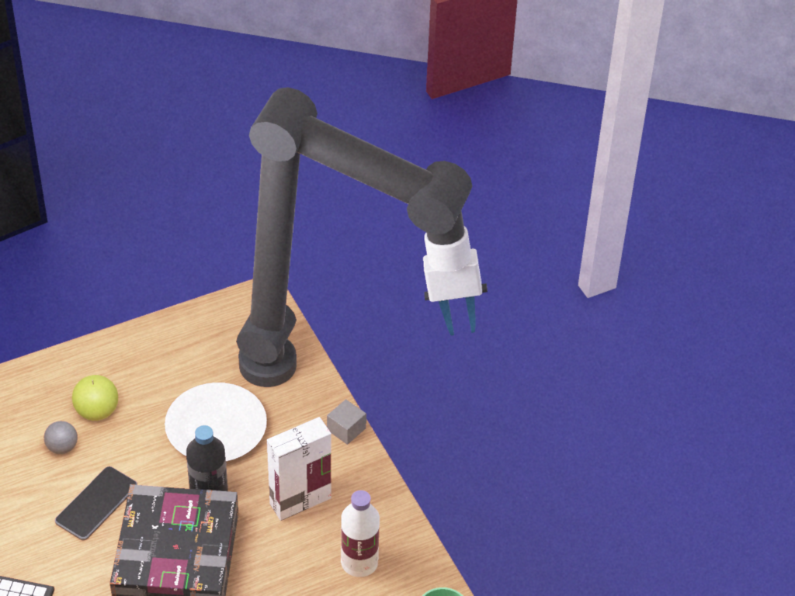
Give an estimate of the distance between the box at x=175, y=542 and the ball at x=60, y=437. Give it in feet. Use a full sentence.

The ball at x=60, y=437 lies at a distance from the box at x=175, y=542 of about 1.0 ft.

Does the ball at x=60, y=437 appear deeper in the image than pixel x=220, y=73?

nope

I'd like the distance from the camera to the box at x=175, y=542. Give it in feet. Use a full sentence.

The box at x=175, y=542 appears at a camera distance of 9.7 ft.

